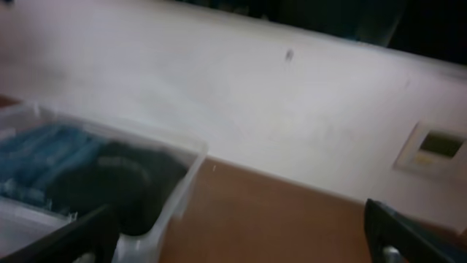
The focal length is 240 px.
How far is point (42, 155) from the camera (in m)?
0.401
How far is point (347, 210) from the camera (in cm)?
62.6
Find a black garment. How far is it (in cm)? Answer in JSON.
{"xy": [128, 180], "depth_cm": 32.0}
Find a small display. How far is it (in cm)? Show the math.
Position in the image: (440, 143)
Opposite edges: (439, 154), (444, 135)
Size in the image = sqrt((444 - 439)^2 + (154 - 135)^2) = 20 px
Physical size ≈ 4.8 cm
Depth = focal length * physical size / size in the image = 240 * 4.8 / 20 = 57.6 cm
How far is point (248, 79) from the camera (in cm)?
61.6
